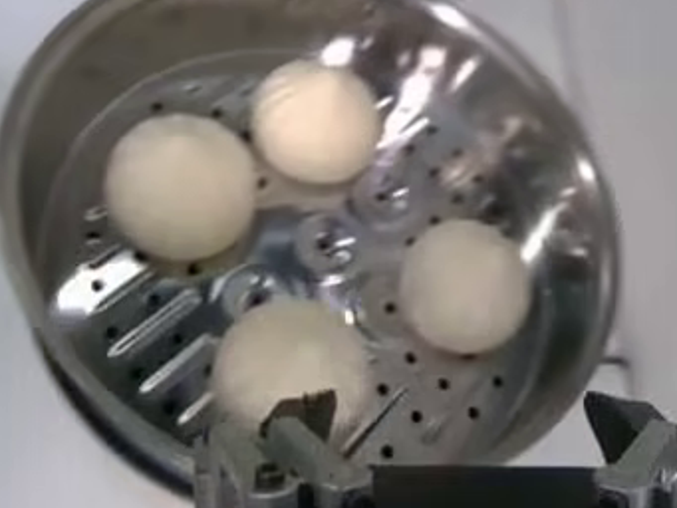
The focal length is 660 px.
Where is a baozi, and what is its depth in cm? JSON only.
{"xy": [465, 286], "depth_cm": 35.3}
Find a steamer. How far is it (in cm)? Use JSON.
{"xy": [568, 203], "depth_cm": 37.8}
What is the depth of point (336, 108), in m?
0.375
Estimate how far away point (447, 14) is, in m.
0.402
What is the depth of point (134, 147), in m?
0.319
